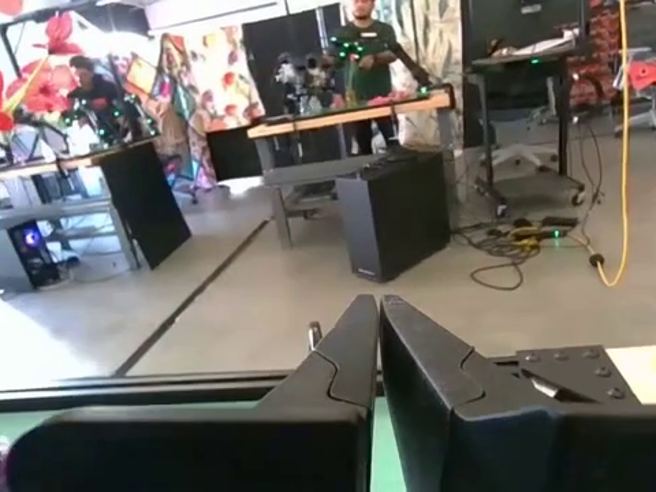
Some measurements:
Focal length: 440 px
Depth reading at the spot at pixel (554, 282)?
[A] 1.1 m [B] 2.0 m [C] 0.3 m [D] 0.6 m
[B] 2.0 m

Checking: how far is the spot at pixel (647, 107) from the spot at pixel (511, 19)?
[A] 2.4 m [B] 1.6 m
[A] 2.4 m

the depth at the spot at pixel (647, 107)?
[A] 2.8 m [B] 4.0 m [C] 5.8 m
[B] 4.0 m

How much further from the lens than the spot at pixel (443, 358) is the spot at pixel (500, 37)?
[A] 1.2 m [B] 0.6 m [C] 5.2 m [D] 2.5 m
[D] 2.5 m

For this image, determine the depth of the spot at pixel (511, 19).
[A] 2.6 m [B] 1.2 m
[A] 2.6 m

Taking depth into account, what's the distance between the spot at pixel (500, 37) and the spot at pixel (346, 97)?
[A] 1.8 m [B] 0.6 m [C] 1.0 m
[C] 1.0 m

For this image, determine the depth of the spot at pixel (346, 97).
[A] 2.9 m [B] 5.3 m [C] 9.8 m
[A] 2.9 m

